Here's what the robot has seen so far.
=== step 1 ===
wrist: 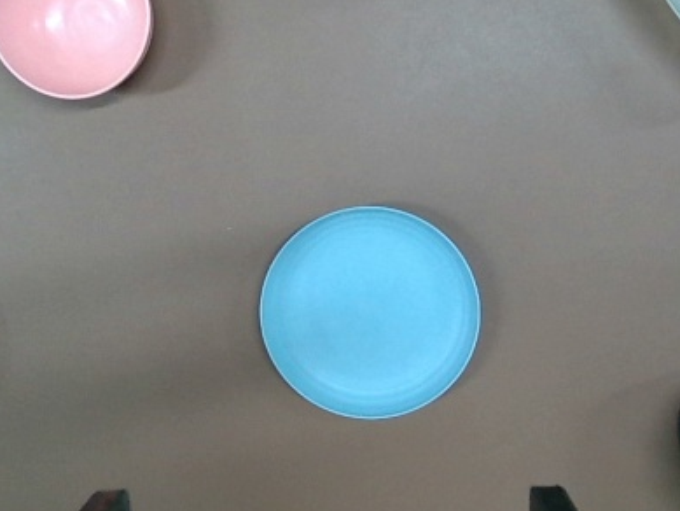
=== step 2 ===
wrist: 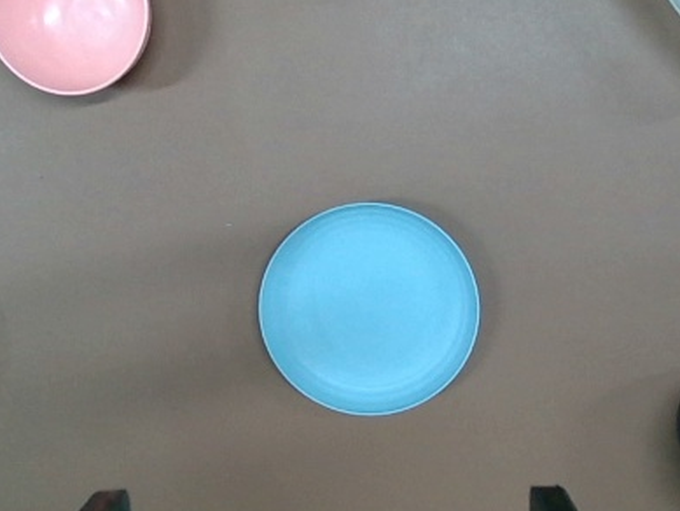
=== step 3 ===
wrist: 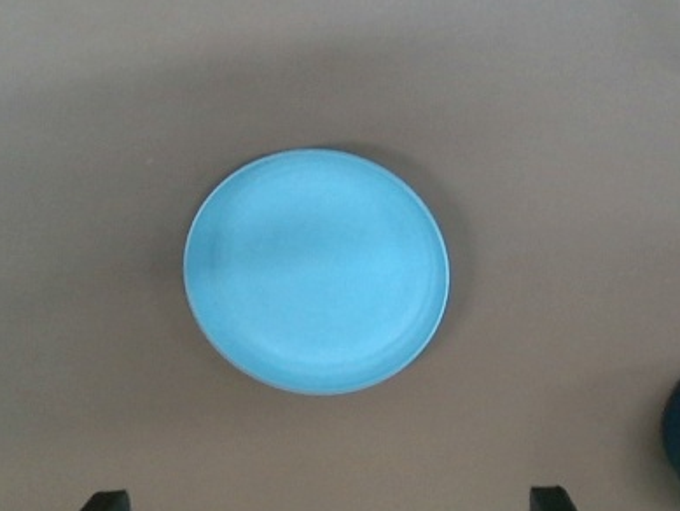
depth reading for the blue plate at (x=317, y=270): 531 mm.
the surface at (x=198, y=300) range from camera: 535 mm.
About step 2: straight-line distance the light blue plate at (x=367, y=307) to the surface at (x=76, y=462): 337 mm.
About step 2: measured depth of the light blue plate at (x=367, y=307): 633 mm.
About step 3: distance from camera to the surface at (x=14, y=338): 582 mm.
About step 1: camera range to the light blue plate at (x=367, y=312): 634 mm.
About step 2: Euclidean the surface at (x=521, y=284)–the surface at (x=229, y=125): 303 mm.
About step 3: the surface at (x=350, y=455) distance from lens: 599 mm.
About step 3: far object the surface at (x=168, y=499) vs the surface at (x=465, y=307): The surface at (x=168, y=499).
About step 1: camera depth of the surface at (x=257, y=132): 613 mm.
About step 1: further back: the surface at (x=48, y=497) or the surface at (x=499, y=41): The surface at (x=48, y=497).
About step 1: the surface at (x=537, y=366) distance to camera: 633 mm.
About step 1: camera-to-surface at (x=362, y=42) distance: 590 mm.
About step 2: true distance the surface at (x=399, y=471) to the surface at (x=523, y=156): 327 mm.
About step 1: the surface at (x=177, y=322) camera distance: 655 mm.
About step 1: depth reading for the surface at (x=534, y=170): 598 mm.
